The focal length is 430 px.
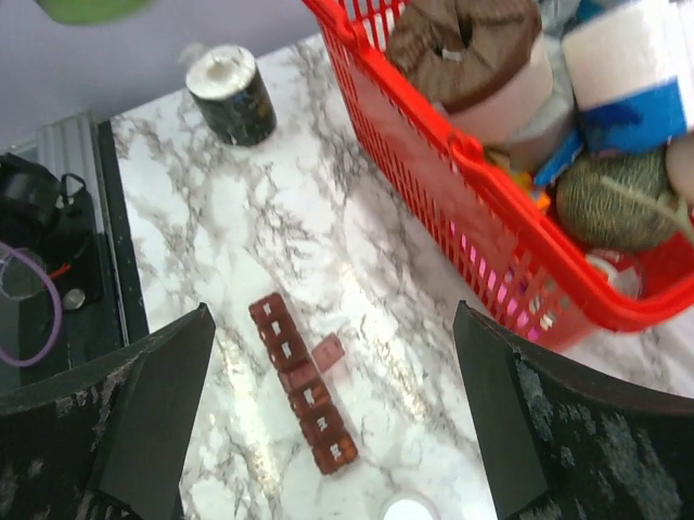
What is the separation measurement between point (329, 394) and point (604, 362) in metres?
0.28

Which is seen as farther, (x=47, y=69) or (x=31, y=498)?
(x=47, y=69)

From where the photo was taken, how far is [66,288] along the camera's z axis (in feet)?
1.81

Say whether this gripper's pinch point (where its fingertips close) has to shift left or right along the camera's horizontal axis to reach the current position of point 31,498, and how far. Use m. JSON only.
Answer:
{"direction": "left", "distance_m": 0.044}

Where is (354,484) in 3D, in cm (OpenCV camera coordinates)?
(0.4, 21.3, 40.5)

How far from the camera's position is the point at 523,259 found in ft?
0.96

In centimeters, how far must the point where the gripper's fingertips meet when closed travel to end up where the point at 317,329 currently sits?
34.3

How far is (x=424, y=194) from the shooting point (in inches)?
17.32

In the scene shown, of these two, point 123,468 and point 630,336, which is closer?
point 123,468

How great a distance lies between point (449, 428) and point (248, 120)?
18.48 inches

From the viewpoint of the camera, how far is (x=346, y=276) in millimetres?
513

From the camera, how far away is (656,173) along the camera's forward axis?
0.38 metres

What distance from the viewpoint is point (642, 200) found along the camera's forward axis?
1.086ft

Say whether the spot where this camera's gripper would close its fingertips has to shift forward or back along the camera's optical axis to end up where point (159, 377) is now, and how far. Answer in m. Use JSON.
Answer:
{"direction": "back", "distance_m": 0.042}

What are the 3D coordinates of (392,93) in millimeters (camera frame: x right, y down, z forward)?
(32, -129, 325)

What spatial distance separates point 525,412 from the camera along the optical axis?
91 millimetres

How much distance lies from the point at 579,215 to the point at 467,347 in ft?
1.16

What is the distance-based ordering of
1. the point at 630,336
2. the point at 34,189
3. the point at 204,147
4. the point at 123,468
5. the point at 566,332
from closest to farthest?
the point at 123,468 → the point at 566,332 → the point at 630,336 → the point at 34,189 → the point at 204,147

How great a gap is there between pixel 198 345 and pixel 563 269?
0.19m

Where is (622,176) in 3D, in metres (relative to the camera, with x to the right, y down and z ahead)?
(0.251, -0.079, 0.387)

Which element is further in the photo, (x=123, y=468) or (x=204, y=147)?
(x=204, y=147)

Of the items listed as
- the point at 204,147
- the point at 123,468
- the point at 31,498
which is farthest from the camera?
the point at 204,147

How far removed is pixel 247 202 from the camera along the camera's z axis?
1.936ft

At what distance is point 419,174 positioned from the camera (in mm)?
413

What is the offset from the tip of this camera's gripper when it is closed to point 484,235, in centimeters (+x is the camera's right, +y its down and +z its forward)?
(11.2, -4.1, 18.8)

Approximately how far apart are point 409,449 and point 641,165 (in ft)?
1.12

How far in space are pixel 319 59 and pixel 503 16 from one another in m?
0.48
